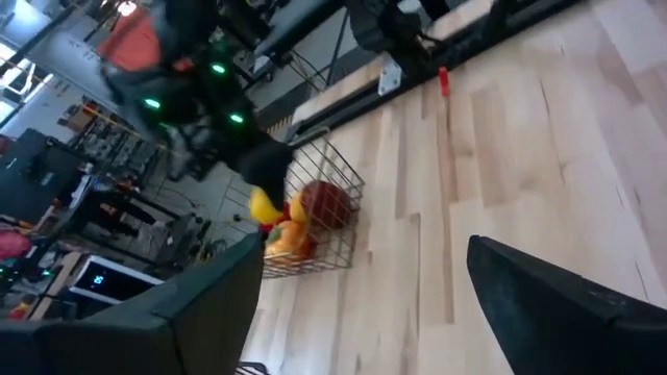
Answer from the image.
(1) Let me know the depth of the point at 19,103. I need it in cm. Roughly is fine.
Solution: 473 cm
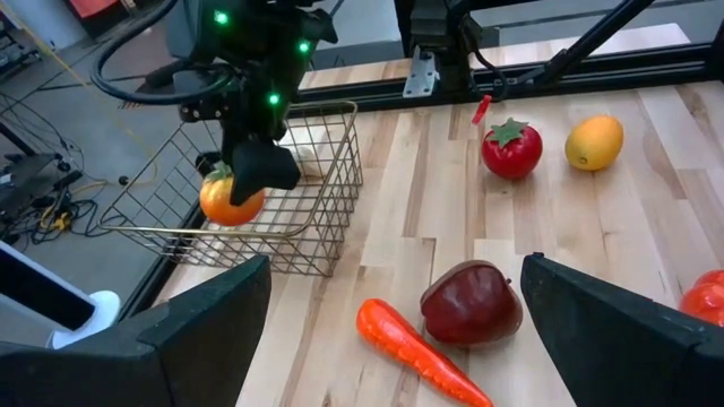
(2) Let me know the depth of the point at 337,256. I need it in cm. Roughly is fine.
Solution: 46 cm
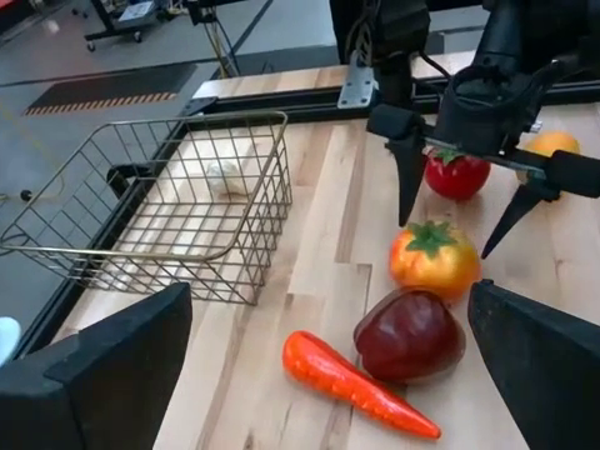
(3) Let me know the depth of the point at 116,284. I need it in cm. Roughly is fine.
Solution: 51 cm
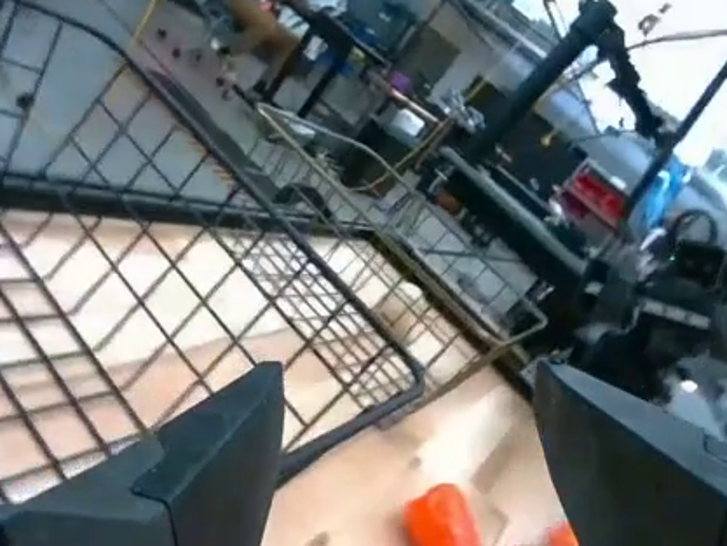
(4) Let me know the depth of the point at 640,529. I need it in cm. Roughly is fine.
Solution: 7 cm
